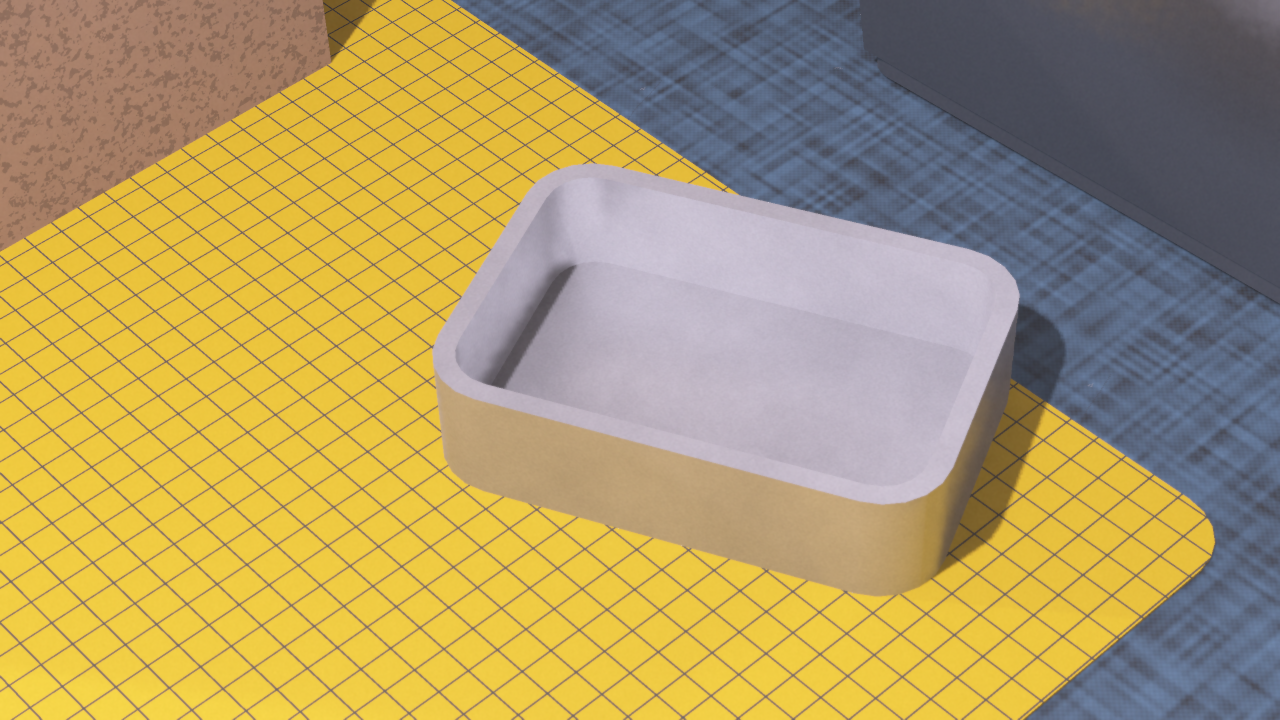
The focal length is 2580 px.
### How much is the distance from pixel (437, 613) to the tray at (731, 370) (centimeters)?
11 centimeters.

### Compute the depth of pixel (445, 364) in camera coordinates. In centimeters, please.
65 centimeters.

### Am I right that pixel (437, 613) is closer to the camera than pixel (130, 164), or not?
Yes.

